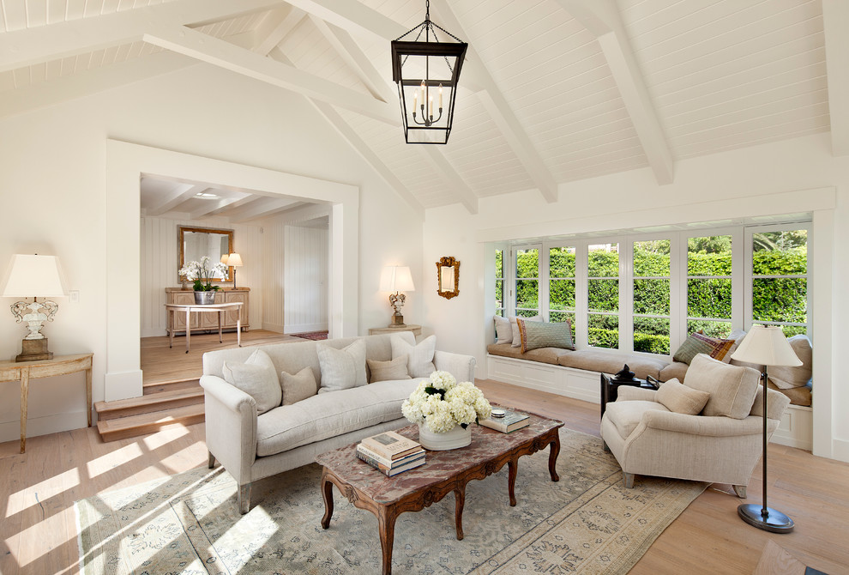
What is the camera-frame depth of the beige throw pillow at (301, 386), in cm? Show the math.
Edge pixels: (281, 389), (316, 382)
Real size across the line of sight ≈ 27.5 cm
Size in pixels = √((316 − 281)² + (389 − 382)²) = 36 px
Focal length ≈ 420 px
Depth = focal length × real size ÷ size in pixels = 420 × 27.5 ÷ 36 = 320.8 cm
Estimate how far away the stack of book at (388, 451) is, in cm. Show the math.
Edge pixels: (363, 438), (418, 466)
Real size across the line of sight ≈ 32.3 cm
Size in pixels = √((418 − 363)² + (466 − 438)²) = 62 px
Depth = focal length × real size ÷ size in pixels = 420 × 32.3 ÷ 62 = 218.8 cm
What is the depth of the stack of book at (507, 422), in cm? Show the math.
Edge pixels: (478, 421), (529, 423)
Real size across the line of sight ≈ 33.7 cm
Size in pixels = √((529 − 478)² + (423 − 421)²) = 51 px
Depth = focal length × real size ÷ size in pixels = 420 × 33.7 ÷ 51 = 277.5 cm
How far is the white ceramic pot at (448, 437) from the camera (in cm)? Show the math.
Edge pixels: (419, 437), (471, 437)
Real size across the line of sight ≈ 30.0 cm
Size in pixels = 471 − 419 = 52 px
Depth = focal length × real size ÷ size in pixels = 420 × 30.0 ÷ 52 = 242.3 cm
